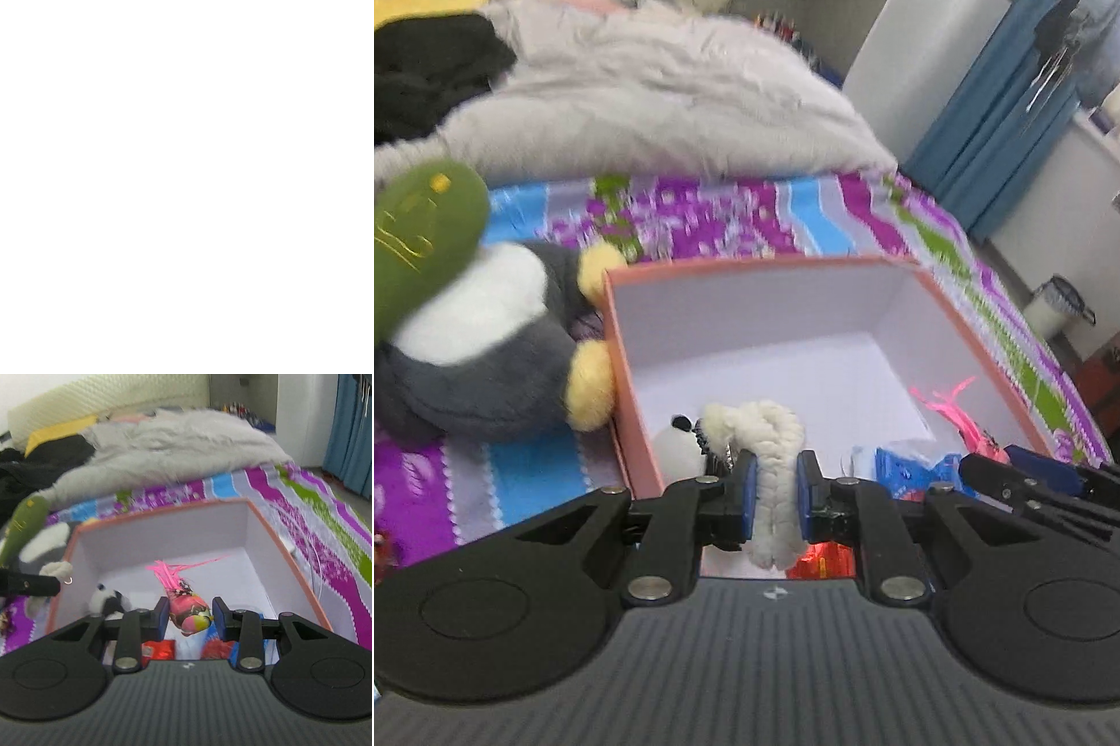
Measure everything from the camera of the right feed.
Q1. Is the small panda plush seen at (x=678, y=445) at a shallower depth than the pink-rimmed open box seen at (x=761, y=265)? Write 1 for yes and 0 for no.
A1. 1

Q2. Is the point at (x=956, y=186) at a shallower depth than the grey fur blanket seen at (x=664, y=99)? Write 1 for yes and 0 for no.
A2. 0

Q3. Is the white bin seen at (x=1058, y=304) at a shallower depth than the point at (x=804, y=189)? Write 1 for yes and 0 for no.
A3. 0

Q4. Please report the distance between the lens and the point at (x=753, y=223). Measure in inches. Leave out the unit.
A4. 20.8

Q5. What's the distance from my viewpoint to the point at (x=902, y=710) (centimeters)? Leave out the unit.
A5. 3.5

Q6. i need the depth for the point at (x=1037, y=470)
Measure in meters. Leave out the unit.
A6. 0.202

